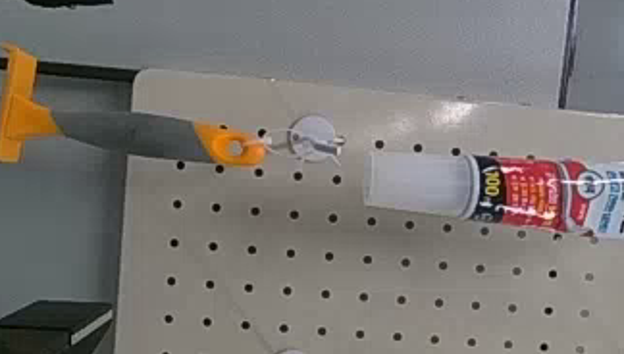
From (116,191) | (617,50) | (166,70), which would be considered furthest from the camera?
(617,50)

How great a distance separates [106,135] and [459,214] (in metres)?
0.196

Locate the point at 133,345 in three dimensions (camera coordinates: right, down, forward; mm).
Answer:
(-134, 127, 318)

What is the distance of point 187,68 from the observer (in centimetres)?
32.1

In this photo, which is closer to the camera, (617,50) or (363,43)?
(363,43)

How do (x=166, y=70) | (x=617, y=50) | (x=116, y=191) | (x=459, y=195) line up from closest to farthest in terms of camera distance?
(x=459, y=195), (x=166, y=70), (x=116, y=191), (x=617, y=50)

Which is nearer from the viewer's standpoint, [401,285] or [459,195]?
[459,195]

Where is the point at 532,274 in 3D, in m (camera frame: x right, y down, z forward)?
(0.170, 0.075, 0.323)

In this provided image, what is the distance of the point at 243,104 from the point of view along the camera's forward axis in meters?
0.308

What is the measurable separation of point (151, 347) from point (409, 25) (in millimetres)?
317

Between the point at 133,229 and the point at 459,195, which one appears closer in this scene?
the point at 459,195

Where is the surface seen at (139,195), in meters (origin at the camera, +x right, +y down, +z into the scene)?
(-0.128, 0.013, 0.311)

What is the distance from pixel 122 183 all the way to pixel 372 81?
21.5cm

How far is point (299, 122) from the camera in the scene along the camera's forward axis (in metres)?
0.308

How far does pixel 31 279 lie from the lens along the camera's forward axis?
0.341 m

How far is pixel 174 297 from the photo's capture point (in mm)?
316

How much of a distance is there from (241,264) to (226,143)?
0.119m

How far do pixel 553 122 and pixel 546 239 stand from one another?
91 millimetres

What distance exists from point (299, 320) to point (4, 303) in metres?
0.243

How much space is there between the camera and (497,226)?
12.60 inches

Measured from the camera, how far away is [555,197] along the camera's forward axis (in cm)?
21.7

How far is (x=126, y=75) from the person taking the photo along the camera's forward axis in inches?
12.52

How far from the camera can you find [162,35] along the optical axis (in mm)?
321
